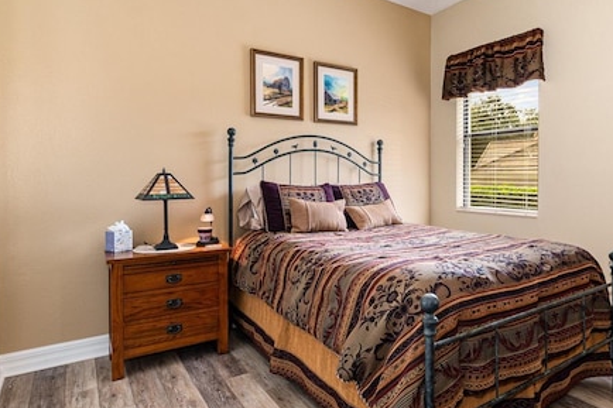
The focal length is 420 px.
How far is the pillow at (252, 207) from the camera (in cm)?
307.0
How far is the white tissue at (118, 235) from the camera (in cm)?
250.2
